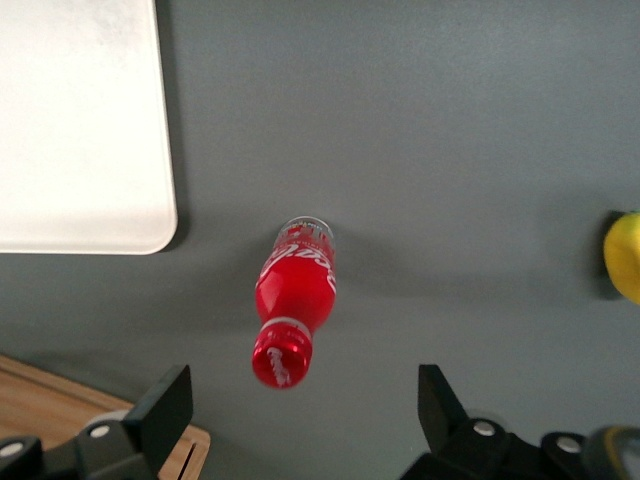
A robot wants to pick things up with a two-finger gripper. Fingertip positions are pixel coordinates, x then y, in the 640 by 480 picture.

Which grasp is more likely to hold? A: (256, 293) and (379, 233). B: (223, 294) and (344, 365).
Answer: B

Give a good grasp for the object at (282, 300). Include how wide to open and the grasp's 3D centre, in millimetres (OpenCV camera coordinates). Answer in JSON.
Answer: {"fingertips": [[228, 290], [348, 354]], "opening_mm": 71, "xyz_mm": [-18, 43, 199]}

